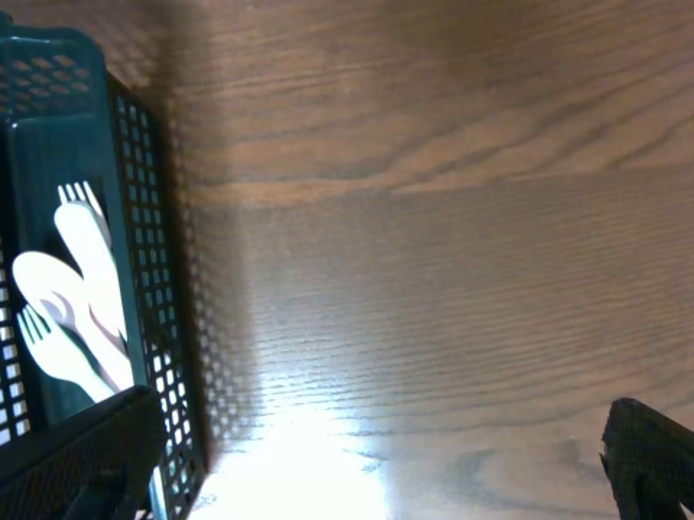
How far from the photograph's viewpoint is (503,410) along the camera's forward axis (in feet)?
1.023

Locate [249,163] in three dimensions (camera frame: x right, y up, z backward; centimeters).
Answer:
(-6.5, 6.4, -31.9)

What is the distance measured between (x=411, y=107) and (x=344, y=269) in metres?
0.116

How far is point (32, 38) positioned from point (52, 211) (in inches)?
4.87

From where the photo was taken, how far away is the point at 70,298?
0.313 metres

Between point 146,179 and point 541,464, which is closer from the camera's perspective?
point 146,179

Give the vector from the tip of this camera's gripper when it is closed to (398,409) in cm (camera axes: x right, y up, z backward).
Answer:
(2.9, -6.7, -22.3)

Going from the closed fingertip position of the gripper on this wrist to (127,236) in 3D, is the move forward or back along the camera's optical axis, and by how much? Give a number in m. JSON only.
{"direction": "forward", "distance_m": 0.144}

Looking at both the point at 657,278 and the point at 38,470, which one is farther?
the point at 657,278

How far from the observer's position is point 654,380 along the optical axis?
0.991 feet

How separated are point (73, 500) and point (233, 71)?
0.294 metres

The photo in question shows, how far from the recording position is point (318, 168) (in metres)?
0.315

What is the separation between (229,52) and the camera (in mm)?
317

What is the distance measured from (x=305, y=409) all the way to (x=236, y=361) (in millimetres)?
57

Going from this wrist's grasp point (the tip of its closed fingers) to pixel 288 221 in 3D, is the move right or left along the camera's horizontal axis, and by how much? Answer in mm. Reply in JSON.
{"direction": "left", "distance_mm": 45}

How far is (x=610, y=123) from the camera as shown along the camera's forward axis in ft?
0.976

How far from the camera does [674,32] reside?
29.1 centimetres

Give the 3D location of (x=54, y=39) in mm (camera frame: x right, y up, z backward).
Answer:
(-141, 107, -235)

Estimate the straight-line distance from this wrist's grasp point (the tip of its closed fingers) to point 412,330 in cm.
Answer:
22.4

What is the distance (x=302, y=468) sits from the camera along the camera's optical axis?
1.067 feet

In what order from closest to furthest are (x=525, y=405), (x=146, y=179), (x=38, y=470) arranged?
(x=38, y=470)
(x=146, y=179)
(x=525, y=405)

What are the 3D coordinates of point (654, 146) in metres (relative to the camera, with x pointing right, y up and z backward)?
(0.204, 0.076, -0.296)

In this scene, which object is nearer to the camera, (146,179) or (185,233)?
(146,179)

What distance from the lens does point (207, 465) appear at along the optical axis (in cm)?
33.0

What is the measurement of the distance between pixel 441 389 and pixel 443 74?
21.1 cm

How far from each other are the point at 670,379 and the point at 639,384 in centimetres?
2.1

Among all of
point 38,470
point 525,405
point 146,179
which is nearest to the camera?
point 38,470
